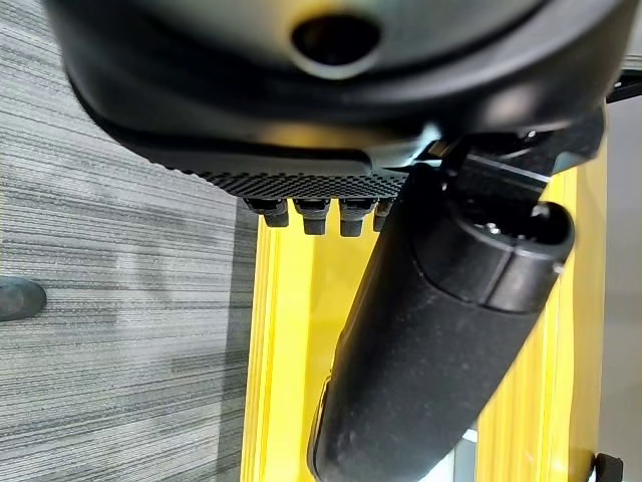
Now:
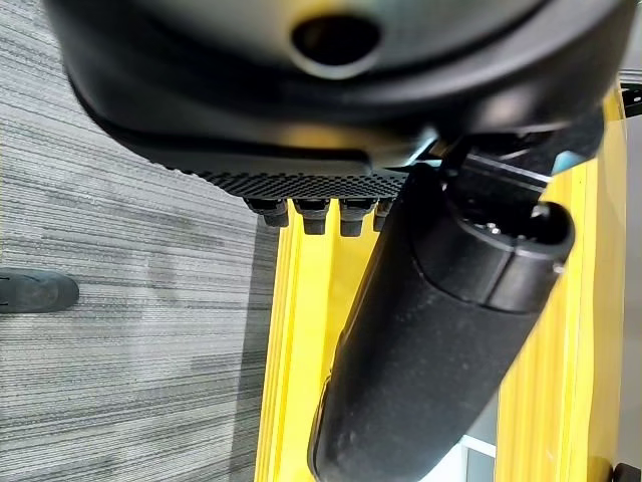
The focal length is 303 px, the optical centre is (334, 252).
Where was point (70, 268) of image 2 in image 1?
[36, 273]
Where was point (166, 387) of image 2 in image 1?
[145, 391]
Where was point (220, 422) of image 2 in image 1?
[204, 424]
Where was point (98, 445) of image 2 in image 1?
[76, 454]
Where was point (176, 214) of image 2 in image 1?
[147, 211]
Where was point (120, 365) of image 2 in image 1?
[95, 371]
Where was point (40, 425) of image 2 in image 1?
[13, 437]
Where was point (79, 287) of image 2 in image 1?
[46, 292]
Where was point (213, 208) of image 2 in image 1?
[188, 204]
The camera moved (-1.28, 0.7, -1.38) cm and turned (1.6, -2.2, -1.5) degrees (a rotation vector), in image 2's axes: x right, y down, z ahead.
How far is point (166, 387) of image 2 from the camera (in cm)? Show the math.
Same point in image 1: (145, 391)
Lens distortion: small
Corrected for the turn = (145, 391) rotated by (-1.6, 2.2, 1.5) degrees = (155, 393)
Shift in x = 155 − 166 = -11 px
Pixels from centre = 155 − 334 = -179 px
Depth = (focal length × move right − pixels from centre × move ahead) / shift = (303 × (-1.28) − (-179) × (-1.38)) / (-11) = (-387.84 − 247.02) / (-11) = -634.86 / (-11) = 57.7 cm
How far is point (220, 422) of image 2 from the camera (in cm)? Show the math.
Same point in image 1: (204, 424)
Lens distortion: small
Corrected for the turn = (204, 424) rotated by (-1.6, 2.2, 1.5) degrees = (211, 429)
Shift in x = 211 − 220 = -9 px, too small to triangulate
Depth ≈ 65.9 cm
